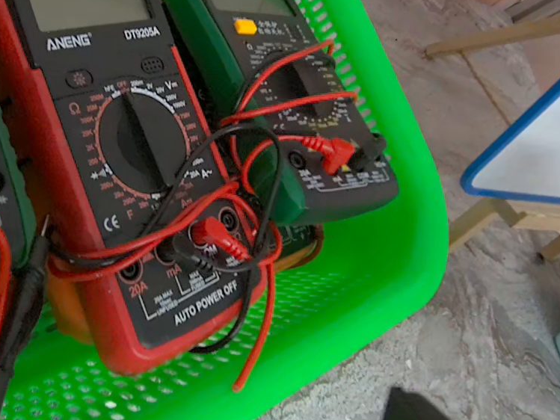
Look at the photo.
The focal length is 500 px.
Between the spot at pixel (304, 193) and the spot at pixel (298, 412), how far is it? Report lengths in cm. 15.9
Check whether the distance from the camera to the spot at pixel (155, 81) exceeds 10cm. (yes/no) Yes
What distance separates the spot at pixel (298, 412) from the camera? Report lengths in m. 0.341
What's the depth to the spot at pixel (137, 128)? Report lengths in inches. 8.1
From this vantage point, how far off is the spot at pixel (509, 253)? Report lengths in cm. 55.7
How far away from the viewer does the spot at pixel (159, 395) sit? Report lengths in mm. 193
